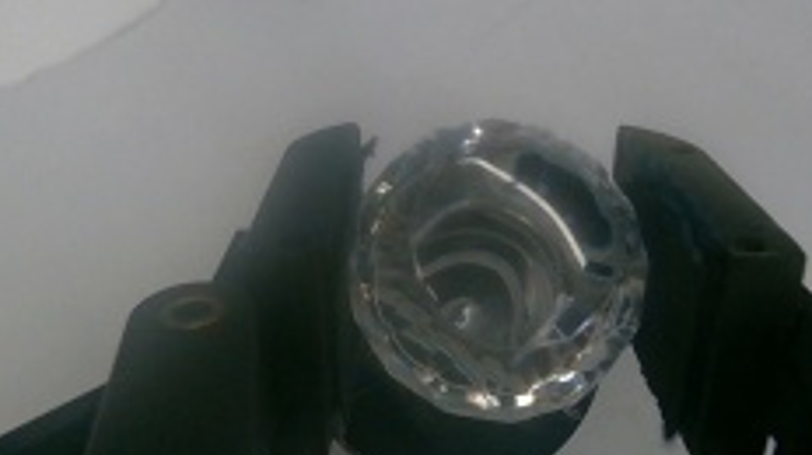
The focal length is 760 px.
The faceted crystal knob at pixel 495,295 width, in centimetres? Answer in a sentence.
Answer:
The faceted crystal knob at pixel 495,295 measures 3 centimetres across.
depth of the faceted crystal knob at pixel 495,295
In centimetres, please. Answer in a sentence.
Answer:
Looking through the camera, the faceted crystal knob at pixel 495,295 is about 9 centimetres away.
